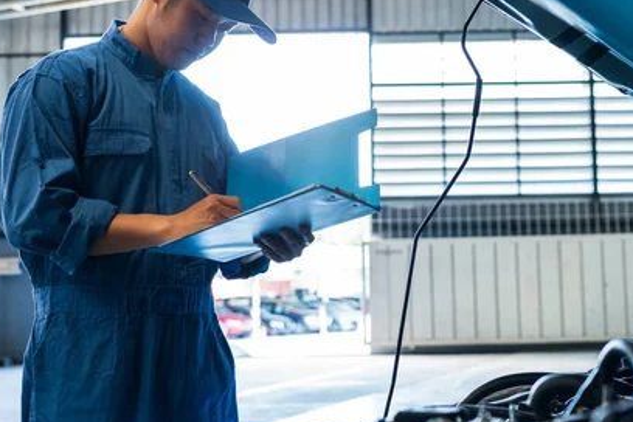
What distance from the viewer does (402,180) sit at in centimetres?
1087

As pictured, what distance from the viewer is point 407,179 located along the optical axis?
428 inches

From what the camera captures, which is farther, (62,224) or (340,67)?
(340,67)

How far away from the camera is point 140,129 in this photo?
5.72ft

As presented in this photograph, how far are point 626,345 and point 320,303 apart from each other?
12.5 metres

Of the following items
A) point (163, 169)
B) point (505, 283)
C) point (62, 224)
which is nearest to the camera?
point (62, 224)

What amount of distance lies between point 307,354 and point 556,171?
13.2 ft

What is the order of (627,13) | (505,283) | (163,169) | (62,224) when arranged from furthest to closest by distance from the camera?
(505,283), (163,169), (62,224), (627,13)

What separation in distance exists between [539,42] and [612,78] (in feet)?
32.4

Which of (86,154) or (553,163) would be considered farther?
(553,163)

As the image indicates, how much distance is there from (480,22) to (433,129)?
5.20 ft

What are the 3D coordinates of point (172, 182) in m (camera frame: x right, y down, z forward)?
(-0.30, -0.06, 1.79)

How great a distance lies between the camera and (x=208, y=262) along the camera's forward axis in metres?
1.83

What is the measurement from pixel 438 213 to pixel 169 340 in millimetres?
9507

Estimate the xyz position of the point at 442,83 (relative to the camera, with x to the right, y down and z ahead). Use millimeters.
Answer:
(1662, -1683, 10844)

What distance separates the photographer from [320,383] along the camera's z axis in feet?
25.9

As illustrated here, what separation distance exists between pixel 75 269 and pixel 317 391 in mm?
6007

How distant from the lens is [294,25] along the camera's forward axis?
11090 mm

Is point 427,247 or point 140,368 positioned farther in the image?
point 427,247

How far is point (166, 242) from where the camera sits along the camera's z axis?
149cm

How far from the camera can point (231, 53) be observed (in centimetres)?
1054

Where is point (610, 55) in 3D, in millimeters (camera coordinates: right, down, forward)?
(467, -248, 1294)

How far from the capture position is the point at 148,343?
1.63m
